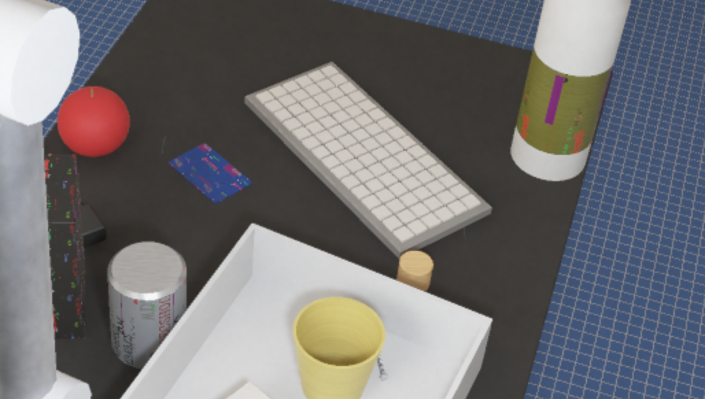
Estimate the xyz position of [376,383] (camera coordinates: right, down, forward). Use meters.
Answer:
(0.023, 0.179, 1.311)

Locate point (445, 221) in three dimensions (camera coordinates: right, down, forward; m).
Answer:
(0.101, 0.024, 1.464)

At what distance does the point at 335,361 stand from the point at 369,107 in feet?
1.245

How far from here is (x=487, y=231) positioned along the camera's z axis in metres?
1.479

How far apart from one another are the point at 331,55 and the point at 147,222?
0.370 meters

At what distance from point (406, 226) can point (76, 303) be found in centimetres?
37.4

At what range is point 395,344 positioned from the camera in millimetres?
1347

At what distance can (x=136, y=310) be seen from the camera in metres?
1.236

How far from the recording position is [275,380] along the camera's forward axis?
4.270ft

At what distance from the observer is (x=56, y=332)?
4.295 ft

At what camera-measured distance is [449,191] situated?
1498mm

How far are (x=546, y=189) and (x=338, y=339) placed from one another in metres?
0.361

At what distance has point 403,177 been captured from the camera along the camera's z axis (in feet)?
4.933

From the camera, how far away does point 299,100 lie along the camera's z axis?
1.585 metres
